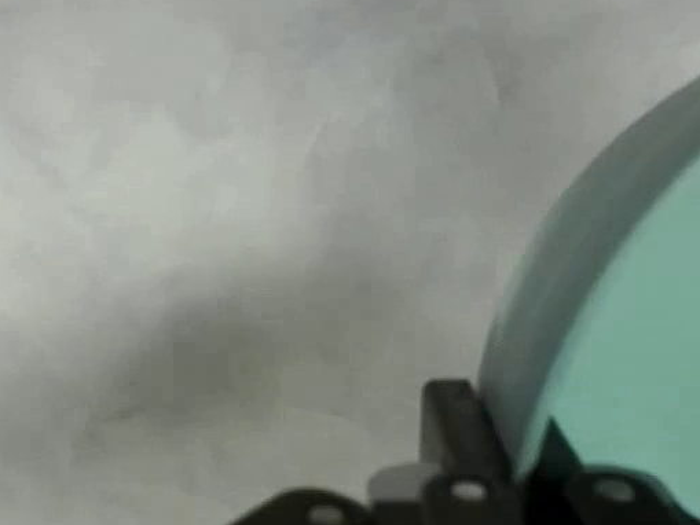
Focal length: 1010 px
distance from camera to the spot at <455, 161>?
Around 16.3 inches.
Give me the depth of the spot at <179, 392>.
Around 17.1 inches.
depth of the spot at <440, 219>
Around 16.5 inches.
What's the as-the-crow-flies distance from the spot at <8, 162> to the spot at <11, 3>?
Around 2.4 inches.
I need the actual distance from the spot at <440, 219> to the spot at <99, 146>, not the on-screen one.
Around 5.5 inches.
